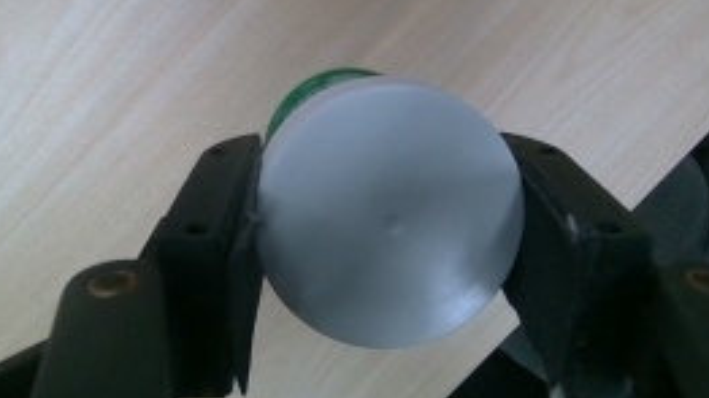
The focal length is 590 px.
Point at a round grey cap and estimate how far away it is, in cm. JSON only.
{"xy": [388, 215], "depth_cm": 8.9}
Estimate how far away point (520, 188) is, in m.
0.090
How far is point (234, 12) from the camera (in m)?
0.224
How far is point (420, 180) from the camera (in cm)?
8.9
